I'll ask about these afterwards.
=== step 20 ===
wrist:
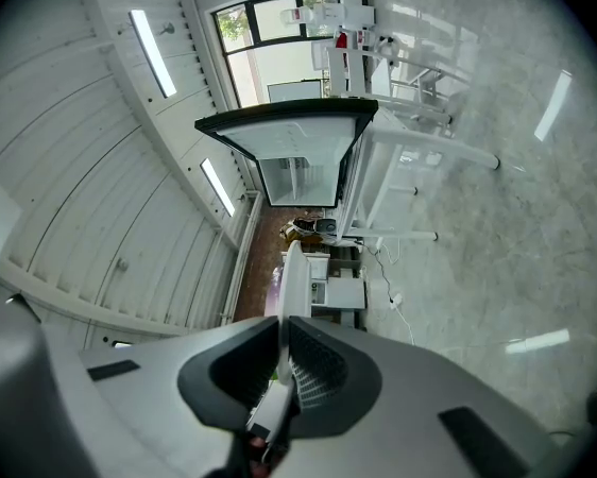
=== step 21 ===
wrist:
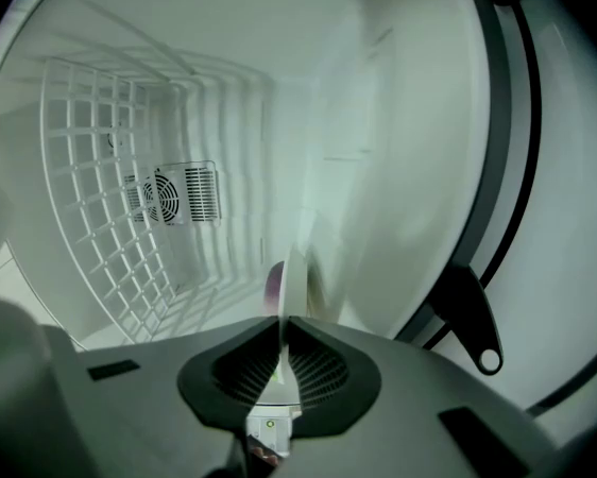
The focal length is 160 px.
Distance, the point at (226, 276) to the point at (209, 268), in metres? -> 0.04 metres.
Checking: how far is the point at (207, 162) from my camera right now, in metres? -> 0.20 metres.
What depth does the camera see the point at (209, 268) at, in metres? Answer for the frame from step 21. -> 0.29 metres.
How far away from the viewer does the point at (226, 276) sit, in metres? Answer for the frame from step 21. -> 0.30 metres.
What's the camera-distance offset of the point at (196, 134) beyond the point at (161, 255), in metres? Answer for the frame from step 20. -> 0.47 metres.
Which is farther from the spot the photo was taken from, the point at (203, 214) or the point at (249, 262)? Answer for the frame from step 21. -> The point at (249, 262).
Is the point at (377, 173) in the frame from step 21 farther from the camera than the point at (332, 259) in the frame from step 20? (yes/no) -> No.
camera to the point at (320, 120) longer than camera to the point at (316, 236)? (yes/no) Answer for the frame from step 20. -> No.
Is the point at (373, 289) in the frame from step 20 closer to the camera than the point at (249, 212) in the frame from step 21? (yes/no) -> No.
